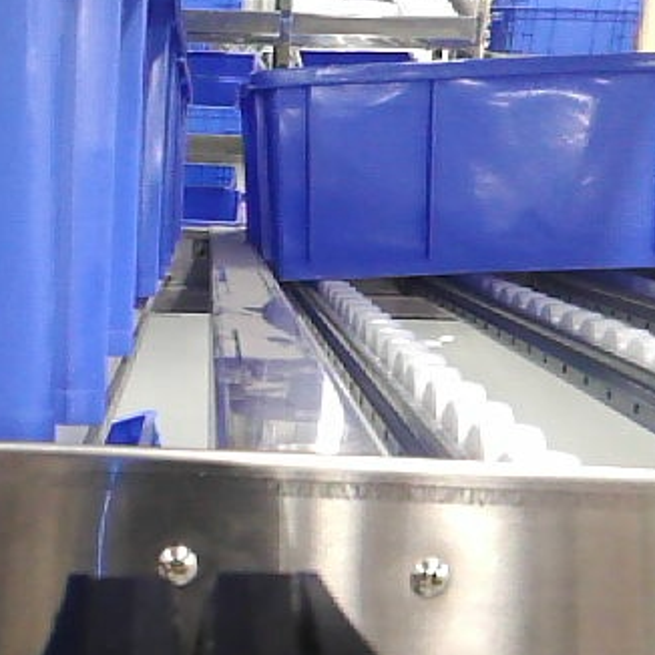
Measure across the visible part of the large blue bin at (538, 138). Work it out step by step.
Real size ≈ 16.9 cm
Edges: (536, 58), (543, 267)
Size in pixels = √((543 - 536)² + (267 - 58)²) = 209 px
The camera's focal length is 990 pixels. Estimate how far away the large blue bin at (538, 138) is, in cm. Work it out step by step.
Depth = focal length × real size / size in pixels = 990 × 16.9 / 209 = 80.1 cm
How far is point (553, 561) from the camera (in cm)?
22.8
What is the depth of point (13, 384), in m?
0.252
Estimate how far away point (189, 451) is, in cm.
23.0
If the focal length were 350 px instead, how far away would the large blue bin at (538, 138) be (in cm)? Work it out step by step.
Depth = focal length × real size / size in pixels = 350 × 16.9 / 209 = 28.3 cm
